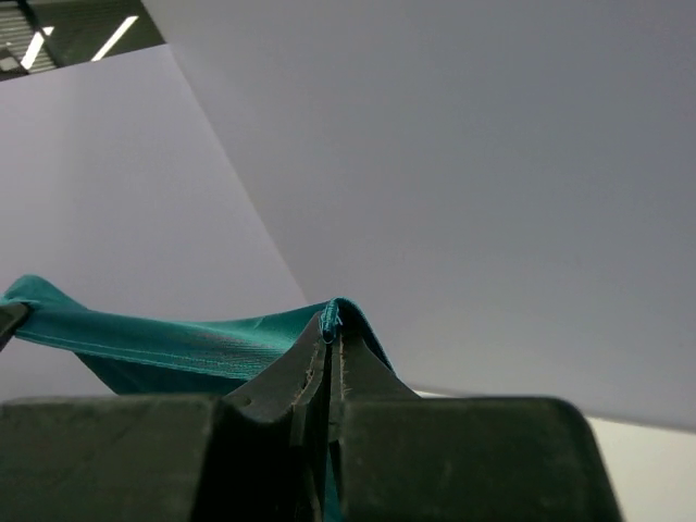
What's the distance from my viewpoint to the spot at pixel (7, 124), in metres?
Approximately 0.782m
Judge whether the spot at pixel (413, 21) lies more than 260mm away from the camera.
Yes
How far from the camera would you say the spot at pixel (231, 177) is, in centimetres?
Approximately 104.6cm
